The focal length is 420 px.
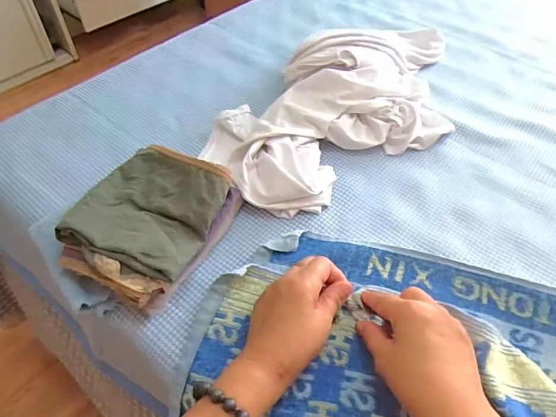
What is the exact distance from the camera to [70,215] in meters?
0.401

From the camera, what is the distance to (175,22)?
155.2 cm

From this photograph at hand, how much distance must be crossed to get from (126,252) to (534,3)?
0.900 metres

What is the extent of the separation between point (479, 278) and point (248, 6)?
652mm

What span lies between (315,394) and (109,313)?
0.214 metres

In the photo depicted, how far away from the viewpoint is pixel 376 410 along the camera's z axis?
355 millimetres

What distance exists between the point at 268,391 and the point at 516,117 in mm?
543

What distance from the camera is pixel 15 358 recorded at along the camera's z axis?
0.881m

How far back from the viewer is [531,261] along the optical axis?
0.465 m

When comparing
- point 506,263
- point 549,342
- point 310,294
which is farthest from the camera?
point 506,263

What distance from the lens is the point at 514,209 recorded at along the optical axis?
50.8cm

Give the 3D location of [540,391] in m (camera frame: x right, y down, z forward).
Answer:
(0.223, 0.155, 0.356)

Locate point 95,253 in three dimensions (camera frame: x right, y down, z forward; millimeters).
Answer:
(-168, 42, 388)

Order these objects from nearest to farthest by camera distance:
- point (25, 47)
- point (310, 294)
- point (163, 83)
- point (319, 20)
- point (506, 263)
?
point (310, 294) → point (506, 263) → point (163, 83) → point (319, 20) → point (25, 47)

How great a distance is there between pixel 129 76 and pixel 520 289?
0.602 m

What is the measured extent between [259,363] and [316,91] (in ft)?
1.178

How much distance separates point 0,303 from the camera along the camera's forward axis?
0.713 metres

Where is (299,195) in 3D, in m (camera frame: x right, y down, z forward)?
(0.024, -0.015, 0.483)

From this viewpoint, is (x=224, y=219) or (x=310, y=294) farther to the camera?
(x=224, y=219)

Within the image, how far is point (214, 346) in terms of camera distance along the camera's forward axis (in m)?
0.389

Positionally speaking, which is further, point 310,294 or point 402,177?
point 402,177

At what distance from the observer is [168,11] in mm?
1587

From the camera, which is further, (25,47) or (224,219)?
(25,47)
